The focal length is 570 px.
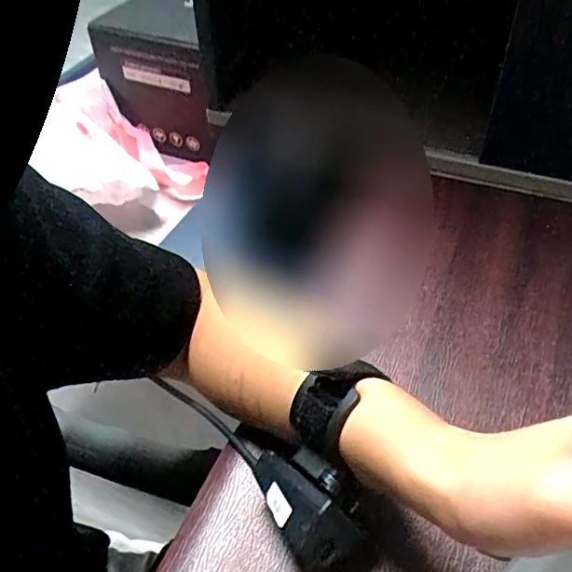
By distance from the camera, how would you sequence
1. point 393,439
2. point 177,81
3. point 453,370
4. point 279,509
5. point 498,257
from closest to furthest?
1. point 393,439
2. point 279,509
3. point 453,370
4. point 498,257
5. point 177,81

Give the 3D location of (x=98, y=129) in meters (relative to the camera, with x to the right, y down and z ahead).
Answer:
(-0.237, -0.198, 0.718)

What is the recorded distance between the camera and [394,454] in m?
0.248

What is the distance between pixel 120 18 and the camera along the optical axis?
0.730 m

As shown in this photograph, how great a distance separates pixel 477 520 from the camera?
0.205m

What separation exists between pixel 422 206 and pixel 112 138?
0.390 m

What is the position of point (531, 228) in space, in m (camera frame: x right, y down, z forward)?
(0.245, -0.057, 0.567)

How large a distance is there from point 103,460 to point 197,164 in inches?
17.20

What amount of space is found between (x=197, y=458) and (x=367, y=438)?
0.853ft

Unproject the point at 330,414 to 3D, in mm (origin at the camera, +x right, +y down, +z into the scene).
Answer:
(22, 63, 281)

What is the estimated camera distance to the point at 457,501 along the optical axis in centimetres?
21.3

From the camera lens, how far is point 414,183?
0.600 meters

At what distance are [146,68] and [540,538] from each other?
28.49 inches

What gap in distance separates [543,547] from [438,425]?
71 millimetres

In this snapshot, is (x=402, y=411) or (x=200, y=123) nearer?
(x=402, y=411)

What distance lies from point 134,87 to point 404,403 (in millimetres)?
649

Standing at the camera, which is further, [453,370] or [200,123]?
[200,123]

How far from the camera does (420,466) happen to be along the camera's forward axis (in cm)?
23.4

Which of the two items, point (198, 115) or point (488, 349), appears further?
point (198, 115)

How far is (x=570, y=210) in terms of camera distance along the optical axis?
0.527 meters

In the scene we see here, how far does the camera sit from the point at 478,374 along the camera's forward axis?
1.292ft

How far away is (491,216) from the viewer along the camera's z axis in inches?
23.39

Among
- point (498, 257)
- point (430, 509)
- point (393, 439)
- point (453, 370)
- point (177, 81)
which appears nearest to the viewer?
point (430, 509)
